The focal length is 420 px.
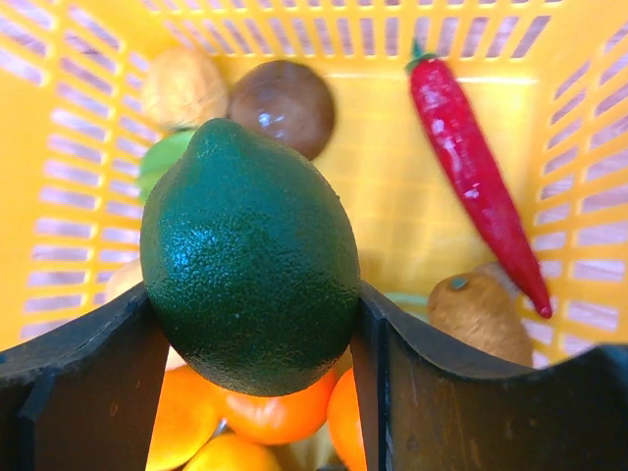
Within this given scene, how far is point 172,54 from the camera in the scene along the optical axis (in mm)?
260

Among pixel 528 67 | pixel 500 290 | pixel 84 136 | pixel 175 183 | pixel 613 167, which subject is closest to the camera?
pixel 175 183

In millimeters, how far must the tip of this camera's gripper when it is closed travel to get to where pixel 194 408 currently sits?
150

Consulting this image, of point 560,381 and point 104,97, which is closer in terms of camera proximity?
point 560,381

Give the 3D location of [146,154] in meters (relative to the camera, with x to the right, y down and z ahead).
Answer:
(-0.112, -0.054, 0.273)

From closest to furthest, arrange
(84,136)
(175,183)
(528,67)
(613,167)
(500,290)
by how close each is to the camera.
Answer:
(175,183) → (613,167) → (500,290) → (84,136) → (528,67)

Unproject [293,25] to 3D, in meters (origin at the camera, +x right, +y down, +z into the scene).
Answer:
(-0.012, -0.125, 0.248)

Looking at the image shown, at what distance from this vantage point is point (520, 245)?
0.24 meters

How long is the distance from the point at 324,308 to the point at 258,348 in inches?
0.75

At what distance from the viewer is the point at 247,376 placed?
107 mm

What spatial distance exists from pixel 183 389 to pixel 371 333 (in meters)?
0.19

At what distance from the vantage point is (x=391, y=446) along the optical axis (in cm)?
9.1

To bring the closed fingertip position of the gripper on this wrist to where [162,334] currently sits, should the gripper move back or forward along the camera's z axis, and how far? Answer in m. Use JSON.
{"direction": "back", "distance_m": 0.022}

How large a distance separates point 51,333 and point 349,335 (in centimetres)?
7.6

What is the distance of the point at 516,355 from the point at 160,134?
249 mm

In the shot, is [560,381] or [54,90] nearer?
[560,381]

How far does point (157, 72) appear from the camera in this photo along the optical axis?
0.26 metres

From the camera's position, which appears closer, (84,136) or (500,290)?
(500,290)

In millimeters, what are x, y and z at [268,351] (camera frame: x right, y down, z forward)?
(-11, 28, 103)

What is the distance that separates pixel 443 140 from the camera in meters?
0.26

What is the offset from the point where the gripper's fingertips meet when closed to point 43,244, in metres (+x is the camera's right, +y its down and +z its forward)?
(-0.131, -0.012, 0.072)

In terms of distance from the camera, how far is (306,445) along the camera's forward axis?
278mm

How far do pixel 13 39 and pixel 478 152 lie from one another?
0.25 meters

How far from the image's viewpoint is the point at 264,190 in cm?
10.1

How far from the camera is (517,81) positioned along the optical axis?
10.57 inches

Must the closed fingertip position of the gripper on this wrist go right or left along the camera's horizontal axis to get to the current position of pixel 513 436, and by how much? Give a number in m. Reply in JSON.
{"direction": "right", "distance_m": 0.042}

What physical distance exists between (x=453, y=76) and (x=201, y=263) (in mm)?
226
